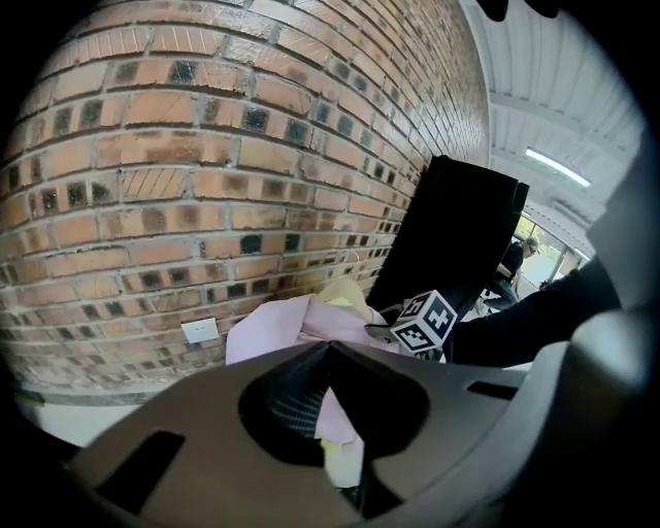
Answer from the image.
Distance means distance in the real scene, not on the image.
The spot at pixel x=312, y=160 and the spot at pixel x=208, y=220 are 22.0 centimeters apart.
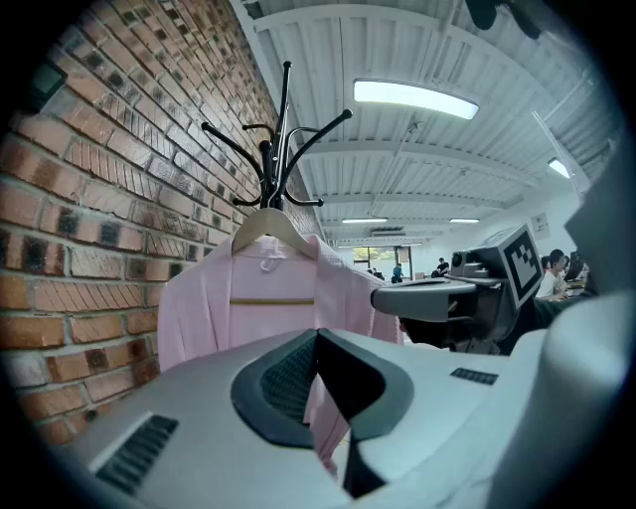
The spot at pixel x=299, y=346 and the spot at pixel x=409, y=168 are 322.8 centimeters apart.
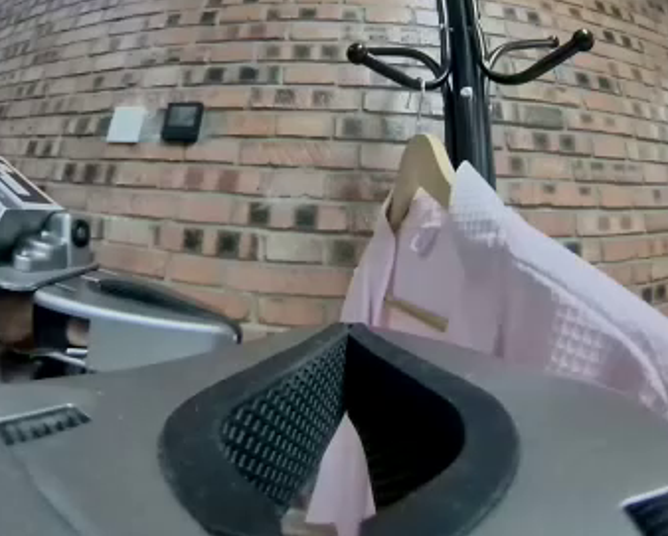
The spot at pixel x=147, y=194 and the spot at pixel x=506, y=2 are 104.6 centimeters apart.
